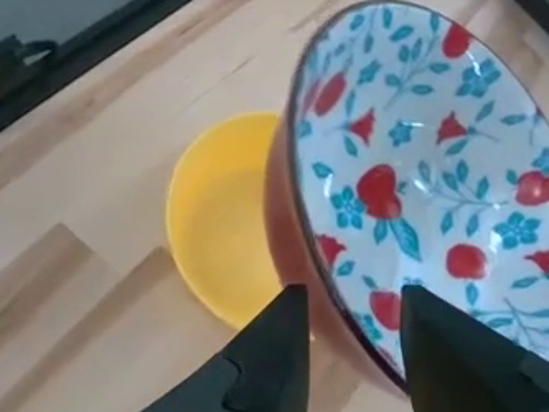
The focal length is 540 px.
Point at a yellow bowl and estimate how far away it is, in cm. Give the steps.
Location: (215, 224)
Edges: (221, 123), (225, 321)
Size in pixels = √((225 − 221)² + (321 − 123)²) = 198 px
Physical size ≈ 10.2 cm
Depth = focal length × physical size ÷ size in pixels = 540 × 10.2 ÷ 198 = 27.8 cm
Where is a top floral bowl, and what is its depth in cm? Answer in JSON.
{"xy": [424, 193], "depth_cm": 19.0}
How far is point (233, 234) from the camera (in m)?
0.30
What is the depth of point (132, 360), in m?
0.26
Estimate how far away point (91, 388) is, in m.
0.25
